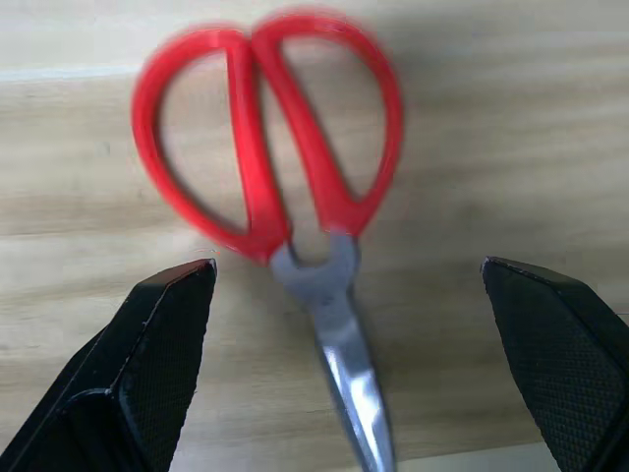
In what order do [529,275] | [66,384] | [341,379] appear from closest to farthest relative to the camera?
[66,384] < [529,275] < [341,379]

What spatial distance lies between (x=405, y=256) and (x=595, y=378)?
0.211ft

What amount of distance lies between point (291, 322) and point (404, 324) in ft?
0.113

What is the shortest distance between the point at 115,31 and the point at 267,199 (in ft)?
0.271

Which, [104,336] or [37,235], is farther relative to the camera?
[37,235]

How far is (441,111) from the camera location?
0.440ft

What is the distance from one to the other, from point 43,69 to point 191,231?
7.9cm

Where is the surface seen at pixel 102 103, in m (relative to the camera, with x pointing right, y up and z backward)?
(-0.071, 0.046, -0.130)

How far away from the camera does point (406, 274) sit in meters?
0.121

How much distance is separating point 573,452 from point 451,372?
0.149ft

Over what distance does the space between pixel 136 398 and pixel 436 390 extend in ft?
0.278

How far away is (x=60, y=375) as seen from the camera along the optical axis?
0.200ft

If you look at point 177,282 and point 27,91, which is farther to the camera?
point 27,91

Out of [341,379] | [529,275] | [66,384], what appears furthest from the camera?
[341,379]

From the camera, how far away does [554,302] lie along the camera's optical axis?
0.241ft

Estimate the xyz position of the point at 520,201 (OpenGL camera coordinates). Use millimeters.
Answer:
(70, 13, -129)

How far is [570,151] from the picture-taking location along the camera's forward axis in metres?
0.134

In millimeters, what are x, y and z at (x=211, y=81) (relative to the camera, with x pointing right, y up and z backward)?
(-35, 55, -134)

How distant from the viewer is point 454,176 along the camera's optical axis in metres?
0.129

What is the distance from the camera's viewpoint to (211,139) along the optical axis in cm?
13.1

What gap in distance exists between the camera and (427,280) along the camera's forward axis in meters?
0.120

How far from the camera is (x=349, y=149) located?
0.426 ft

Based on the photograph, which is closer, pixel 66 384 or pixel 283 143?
pixel 66 384
